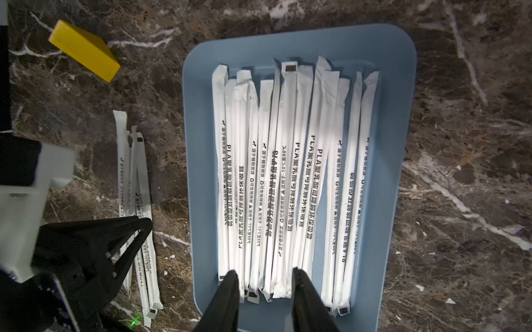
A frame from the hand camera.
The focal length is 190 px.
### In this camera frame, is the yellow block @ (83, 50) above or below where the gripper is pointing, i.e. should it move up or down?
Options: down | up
up

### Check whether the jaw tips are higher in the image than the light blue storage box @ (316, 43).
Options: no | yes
no

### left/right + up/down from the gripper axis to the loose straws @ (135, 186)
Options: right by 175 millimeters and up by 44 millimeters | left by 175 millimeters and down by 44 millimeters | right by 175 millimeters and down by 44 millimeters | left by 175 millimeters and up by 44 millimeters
left by 175 millimeters and down by 44 millimeters

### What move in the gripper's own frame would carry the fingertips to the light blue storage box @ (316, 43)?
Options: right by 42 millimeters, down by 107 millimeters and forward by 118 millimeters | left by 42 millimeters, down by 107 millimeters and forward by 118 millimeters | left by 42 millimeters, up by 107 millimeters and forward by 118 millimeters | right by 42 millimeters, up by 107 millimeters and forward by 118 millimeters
right by 42 millimeters, up by 107 millimeters and forward by 118 millimeters

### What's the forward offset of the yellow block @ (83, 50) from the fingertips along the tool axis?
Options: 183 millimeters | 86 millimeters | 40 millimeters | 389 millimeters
183 millimeters

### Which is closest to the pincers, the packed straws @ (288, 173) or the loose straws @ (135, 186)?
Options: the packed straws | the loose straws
the packed straws

